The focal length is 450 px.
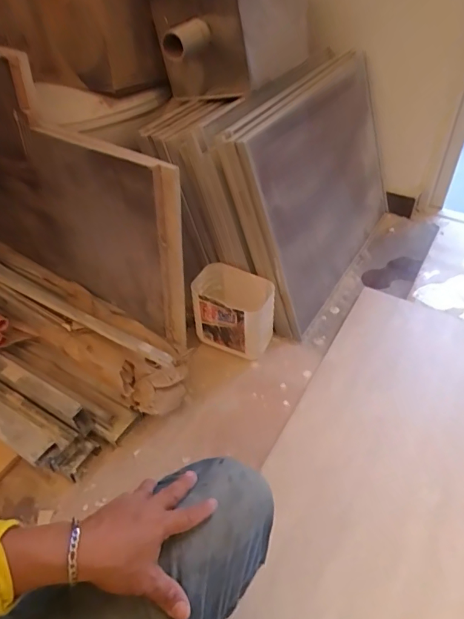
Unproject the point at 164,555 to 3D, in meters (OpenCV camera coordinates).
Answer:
(-0.069, 0.253, 0.459)

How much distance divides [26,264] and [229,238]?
587mm

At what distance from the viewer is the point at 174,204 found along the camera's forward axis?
2.715 feet

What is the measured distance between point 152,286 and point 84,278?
252 mm

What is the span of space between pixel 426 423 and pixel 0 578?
0.79m

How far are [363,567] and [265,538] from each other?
303 mm

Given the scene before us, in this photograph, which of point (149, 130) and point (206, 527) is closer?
point (206, 527)

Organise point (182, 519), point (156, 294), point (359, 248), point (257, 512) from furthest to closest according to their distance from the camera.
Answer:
point (359, 248), point (156, 294), point (257, 512), point (182, 519)

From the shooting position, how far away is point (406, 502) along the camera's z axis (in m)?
0.81

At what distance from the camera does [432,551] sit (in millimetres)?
745

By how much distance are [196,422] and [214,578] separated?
45.0cm

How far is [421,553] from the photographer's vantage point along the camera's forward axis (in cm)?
74.6

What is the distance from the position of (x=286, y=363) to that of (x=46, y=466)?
54.3 cm

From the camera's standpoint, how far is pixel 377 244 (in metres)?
1.43

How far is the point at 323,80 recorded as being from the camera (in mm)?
1137

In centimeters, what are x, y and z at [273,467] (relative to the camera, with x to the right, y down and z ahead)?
(8.0, 30.7, 86.7)

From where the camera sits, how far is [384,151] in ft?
4.81

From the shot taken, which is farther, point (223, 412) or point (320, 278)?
point (320, 278)

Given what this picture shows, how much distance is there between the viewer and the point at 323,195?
1.14 m

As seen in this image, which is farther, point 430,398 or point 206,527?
point 430,398

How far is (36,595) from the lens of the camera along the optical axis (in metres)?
0.45

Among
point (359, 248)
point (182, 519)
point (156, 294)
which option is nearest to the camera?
point (182, 519)

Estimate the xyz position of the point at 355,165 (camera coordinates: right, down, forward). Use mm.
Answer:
(351, -409, 1274)
